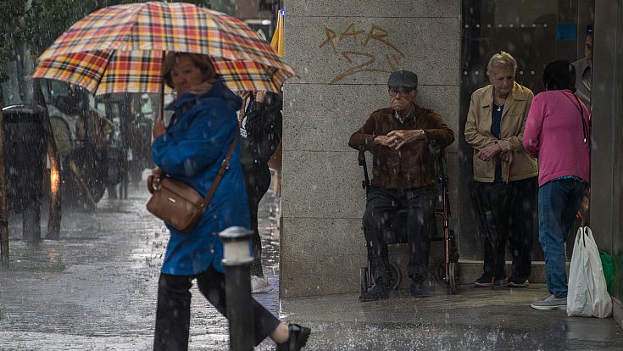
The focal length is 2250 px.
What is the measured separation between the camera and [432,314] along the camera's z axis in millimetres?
16857

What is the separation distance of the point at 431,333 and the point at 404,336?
0.83ft

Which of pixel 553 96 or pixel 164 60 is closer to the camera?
pixel 164 60

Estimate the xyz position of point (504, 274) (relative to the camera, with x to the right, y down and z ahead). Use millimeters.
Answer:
(1685, 861, 19604)

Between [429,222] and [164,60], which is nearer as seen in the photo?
[164,60]

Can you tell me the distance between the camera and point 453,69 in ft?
64.3

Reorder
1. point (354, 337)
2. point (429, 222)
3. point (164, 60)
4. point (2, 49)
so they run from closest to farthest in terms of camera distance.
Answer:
point (164, 60) → point (354, 337) → point (429, 222) → point (2, 49)

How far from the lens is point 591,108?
18.2 meters

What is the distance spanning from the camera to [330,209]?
19640mm

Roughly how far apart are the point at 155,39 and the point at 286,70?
5.11 feet

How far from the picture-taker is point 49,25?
28.4 metres

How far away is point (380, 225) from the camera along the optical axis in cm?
1853

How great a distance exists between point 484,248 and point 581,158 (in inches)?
116

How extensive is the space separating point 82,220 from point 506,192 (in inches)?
731

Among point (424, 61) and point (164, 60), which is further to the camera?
point (424, 61)

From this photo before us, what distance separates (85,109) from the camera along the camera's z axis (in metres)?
40.6

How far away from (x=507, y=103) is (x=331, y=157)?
5.25ft

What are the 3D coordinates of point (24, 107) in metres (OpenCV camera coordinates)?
(-3.70, -0.88, 28.98)

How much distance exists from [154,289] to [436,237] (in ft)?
9.94

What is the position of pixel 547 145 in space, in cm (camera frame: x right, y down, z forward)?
(180, -23, 1715)

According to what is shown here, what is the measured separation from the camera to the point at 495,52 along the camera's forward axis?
20292mm

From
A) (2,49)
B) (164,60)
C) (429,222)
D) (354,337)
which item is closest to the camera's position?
(164,60)

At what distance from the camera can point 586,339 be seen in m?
14.6
